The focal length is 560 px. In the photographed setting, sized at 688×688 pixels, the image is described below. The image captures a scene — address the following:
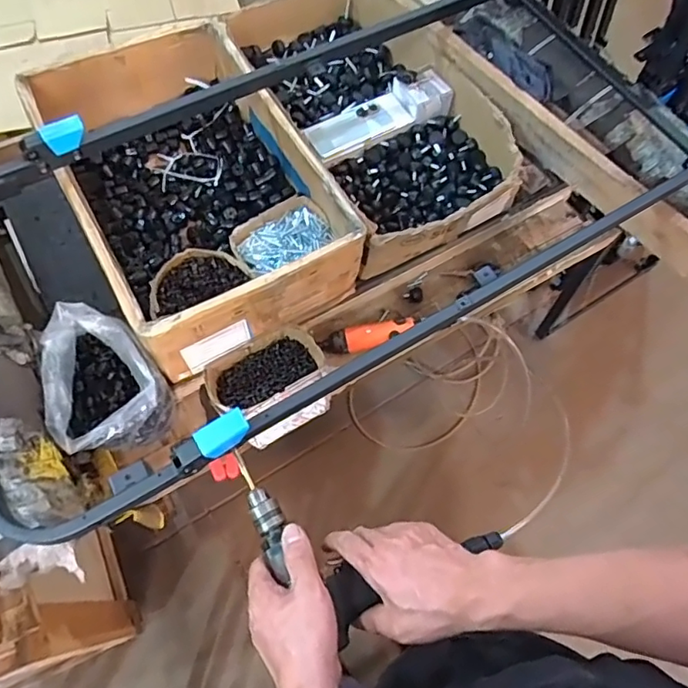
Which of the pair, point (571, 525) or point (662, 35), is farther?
point (571, 525)

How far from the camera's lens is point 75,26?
1.95 meters

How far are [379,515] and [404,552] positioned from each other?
3.273ft

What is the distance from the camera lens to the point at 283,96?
105.4 centimetres

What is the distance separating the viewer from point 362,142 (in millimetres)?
982

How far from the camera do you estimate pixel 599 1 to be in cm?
148.0

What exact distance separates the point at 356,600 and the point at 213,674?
36.83 inches

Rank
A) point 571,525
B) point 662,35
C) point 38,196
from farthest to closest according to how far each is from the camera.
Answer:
point 571,525 → point 38,196 → point 662,35

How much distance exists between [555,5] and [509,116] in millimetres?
643

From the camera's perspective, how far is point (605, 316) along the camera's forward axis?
153.8cm

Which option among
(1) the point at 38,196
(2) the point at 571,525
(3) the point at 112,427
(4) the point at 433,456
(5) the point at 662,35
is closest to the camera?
(3) the point at 112,427

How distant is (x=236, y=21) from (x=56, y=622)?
107.7 centimetres

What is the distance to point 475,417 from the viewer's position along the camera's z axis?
1499 millimetres

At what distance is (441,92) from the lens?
3.264 ft

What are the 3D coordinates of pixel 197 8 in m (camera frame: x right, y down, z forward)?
(-0.561, -1.288, 2.047)

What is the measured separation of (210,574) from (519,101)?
122.1cm

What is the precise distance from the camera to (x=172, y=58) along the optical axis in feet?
3.15

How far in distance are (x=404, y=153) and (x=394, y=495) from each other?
90.1cm

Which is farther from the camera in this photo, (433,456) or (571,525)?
(571,525)

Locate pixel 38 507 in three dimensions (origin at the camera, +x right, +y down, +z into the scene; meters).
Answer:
(-0.330, 0.175, 0.613)

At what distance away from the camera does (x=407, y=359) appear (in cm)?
159.4

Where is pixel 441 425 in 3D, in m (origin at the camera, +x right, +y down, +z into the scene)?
(0.264, 0.218, 1.516)
